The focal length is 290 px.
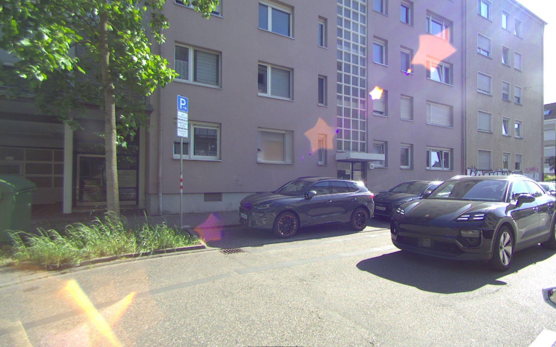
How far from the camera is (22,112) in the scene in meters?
9.82

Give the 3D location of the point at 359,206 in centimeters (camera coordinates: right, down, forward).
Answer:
(251, 93, 906)

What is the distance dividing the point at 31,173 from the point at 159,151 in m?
8.96

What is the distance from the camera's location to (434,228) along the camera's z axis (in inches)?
209

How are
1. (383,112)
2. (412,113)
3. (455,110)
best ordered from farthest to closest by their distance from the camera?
(455,110) > (412,113) > (383,112)

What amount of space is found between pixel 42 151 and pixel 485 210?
18.2 meters

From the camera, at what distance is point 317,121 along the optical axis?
13.6m

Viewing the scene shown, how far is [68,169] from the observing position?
10.5 m

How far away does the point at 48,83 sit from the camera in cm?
726

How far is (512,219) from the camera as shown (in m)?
5.29

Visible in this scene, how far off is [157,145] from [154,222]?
2.90 meters

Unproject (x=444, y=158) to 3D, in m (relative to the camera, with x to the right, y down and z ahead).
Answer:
(11.27, -1.13, 19.58)

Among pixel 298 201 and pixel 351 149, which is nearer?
pixel 298 201

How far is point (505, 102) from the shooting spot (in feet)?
76.5

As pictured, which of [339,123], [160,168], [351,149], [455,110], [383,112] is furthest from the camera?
[455,110]

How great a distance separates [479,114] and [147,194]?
76.6 feet

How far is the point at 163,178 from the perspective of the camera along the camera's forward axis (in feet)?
33.4

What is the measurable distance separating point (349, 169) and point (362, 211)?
19.8 feet

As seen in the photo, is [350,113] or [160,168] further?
[350,113]

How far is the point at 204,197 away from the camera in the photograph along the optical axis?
36.4ft

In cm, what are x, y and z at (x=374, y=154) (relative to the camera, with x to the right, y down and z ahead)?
(466, -102, 1406)

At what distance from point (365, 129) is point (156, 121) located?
10387mm

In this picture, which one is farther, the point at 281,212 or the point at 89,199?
the point at 89,199
